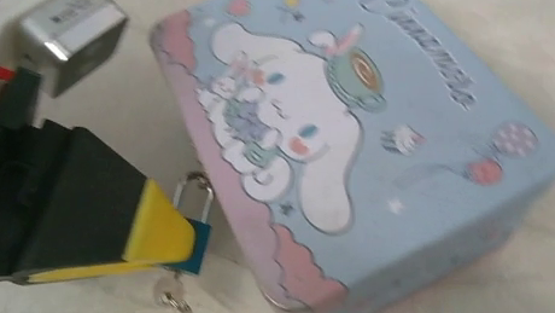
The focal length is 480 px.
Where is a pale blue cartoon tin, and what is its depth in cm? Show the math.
Position in the image: (372, 161)
Edges: (216, 194), (480, 61)
Span in the image = √((480 − 216)² + (194 − 61)²) = 296 px
True span ≈ 12.7 cm
Distance from the camera = focal length × true span ÷ span in the image = 480 × 12.7 ÷ 296 = 20.6 cm
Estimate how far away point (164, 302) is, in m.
0.249
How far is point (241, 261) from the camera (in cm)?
25.6
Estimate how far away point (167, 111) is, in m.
0.317
